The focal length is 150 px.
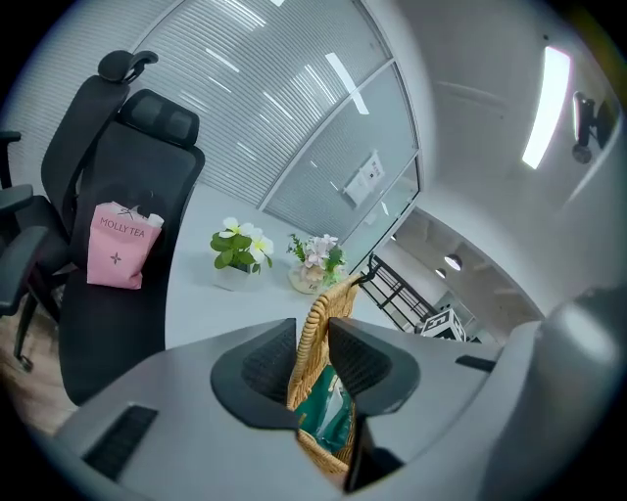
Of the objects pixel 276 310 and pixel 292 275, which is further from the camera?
pixel 292 275

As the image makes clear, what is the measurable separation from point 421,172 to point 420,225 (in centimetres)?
259.8

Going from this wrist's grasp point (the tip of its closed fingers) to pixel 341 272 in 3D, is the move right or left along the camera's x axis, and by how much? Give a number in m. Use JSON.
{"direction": "right", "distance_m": 0.084}

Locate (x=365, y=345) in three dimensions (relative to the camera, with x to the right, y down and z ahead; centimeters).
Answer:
(3.0, 5.5, 7.1)

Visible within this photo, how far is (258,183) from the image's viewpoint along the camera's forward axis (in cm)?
84.0

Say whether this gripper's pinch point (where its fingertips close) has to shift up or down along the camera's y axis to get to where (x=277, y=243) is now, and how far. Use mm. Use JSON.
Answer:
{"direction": "up", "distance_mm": 76}

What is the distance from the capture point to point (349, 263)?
2.278m

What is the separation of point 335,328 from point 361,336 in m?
0.025

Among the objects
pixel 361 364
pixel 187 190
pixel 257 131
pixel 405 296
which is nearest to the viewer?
pixel 361 364

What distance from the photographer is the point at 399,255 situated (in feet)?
14.752

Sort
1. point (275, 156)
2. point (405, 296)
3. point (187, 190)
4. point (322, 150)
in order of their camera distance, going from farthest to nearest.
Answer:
point (405, 296) > point (322, 150) > point (275, 156) > point (187, 190)

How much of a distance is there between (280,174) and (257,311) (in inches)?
33.33

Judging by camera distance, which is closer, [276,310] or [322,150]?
[276,310]

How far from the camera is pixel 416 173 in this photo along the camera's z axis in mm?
1824

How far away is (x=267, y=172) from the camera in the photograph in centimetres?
83.2

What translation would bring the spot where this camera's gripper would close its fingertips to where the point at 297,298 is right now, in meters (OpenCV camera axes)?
(-0.053, 0.101, 0.321)

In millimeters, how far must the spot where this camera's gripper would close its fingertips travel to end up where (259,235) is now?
200

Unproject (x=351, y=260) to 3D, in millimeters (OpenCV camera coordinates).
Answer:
(608, 202, 2257)

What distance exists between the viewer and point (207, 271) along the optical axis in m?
0.282

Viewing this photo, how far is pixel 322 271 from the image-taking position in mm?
423

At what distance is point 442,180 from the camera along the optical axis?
209.4 cm

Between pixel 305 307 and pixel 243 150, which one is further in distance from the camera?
pixel 243 150

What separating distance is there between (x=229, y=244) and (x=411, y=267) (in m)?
5.234

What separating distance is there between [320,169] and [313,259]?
864 millimetres

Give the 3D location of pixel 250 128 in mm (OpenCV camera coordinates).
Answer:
(-327, -631, 620)

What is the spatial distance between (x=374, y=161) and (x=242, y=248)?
145.2 centimetres

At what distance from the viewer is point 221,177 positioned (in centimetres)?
69.6
